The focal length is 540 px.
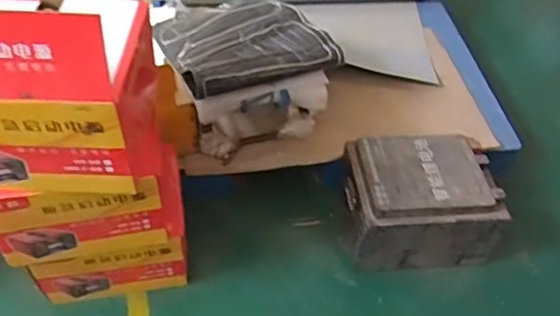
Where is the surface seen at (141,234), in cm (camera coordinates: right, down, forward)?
(-32.6, 17.8, 127.5)

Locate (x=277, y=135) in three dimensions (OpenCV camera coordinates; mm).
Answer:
(-8, -65, 1606)

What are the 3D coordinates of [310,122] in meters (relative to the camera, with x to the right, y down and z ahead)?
(0.090, -0.104, 1.614)

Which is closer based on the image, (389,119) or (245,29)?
(245,29)

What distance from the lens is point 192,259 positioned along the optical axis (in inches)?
59.02

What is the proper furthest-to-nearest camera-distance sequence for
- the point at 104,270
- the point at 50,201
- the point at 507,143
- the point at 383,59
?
the point at 383,59 > the point at 507,143 > the point at 104,270 > the point at 50,201

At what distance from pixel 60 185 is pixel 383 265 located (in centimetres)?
91.0

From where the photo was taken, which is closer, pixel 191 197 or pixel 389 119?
pixel 191 197

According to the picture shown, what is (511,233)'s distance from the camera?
1476mm

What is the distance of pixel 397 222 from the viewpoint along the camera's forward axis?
139.0cm

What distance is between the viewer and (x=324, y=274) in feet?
5.13

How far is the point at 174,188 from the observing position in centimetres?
139.4

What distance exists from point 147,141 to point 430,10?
1271mm

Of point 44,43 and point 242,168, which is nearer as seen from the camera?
point 44,43

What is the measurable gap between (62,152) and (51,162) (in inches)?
1.35

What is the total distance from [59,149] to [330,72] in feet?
2.86

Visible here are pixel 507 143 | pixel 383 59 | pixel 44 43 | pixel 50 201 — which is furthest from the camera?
pixel 383 59

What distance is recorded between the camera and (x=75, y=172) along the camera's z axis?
1.00 meters

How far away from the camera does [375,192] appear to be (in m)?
1.39

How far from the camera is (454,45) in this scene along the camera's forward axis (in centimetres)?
185.8

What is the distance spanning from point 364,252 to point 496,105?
66.7 centimetres

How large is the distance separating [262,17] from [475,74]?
2.437 feet

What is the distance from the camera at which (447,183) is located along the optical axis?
1.42 metres
